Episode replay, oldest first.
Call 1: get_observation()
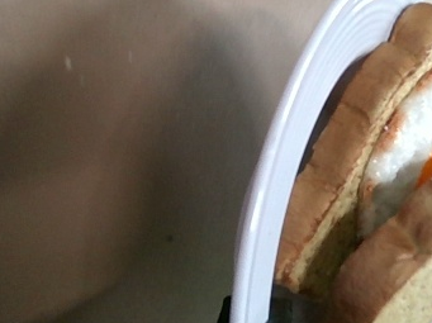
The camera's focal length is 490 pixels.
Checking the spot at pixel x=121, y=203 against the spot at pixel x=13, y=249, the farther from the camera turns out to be the spot at pixel x=121, y=203.
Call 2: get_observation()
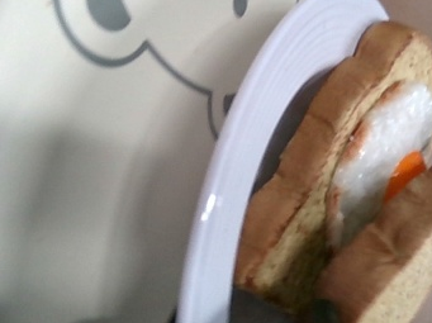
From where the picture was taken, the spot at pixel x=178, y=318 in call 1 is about 21.5 centimetres away.
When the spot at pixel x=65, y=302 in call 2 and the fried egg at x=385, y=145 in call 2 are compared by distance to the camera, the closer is the spot at pixel x=65, y=302 in call 2.
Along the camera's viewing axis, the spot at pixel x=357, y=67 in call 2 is 17.2 centimetres out.
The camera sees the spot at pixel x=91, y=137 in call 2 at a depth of 14.2 centimetres.
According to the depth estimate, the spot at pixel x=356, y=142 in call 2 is 16.9 centimetres from the camera.
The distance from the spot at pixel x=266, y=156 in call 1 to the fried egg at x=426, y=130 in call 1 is 8.9 centimetres.
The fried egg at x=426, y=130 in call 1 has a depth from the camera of 18.1 centimetres.
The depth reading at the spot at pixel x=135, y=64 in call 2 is 15.1 centimetres.
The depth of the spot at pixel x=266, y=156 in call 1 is 12.5 centimetres.
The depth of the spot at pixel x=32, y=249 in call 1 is 14.6 centimetres.
